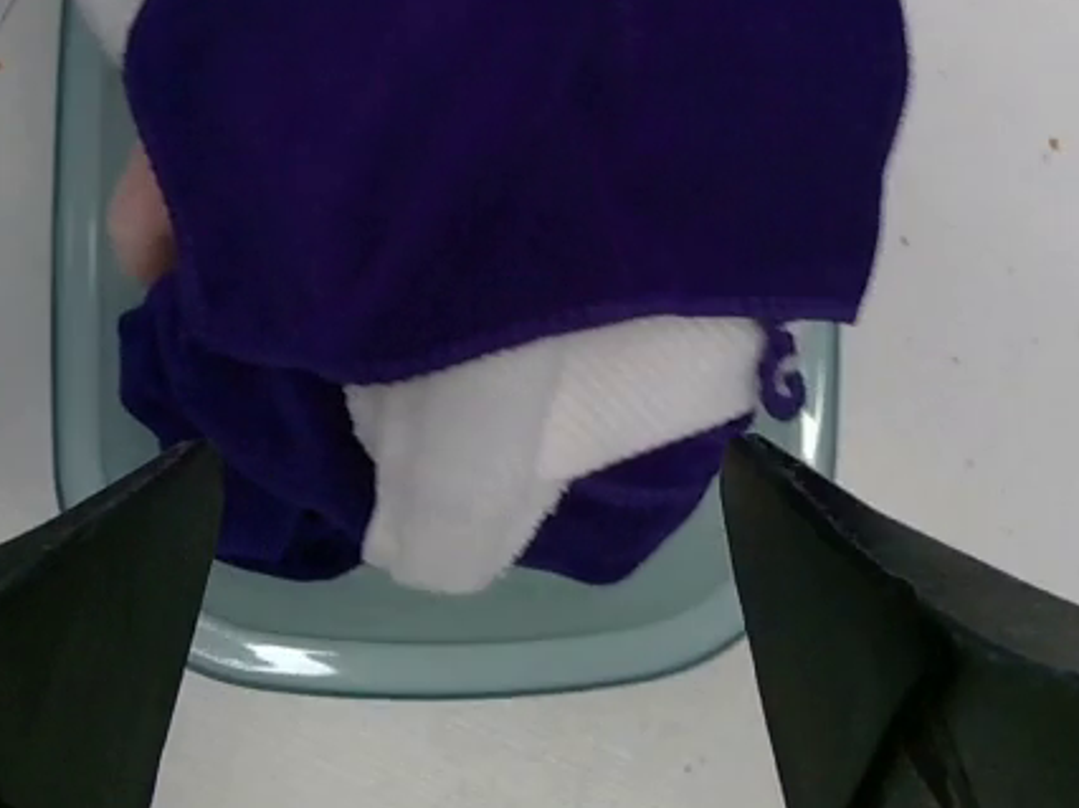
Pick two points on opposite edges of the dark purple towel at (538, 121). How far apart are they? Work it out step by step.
Actual size ≈ 19.0 cm
Opposite edges: (138, 121), (897, 121)
Size in pixels = 897 − 138 = 759 px
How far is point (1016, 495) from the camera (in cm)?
43.3
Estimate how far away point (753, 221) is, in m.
0.244
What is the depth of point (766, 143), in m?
0.238
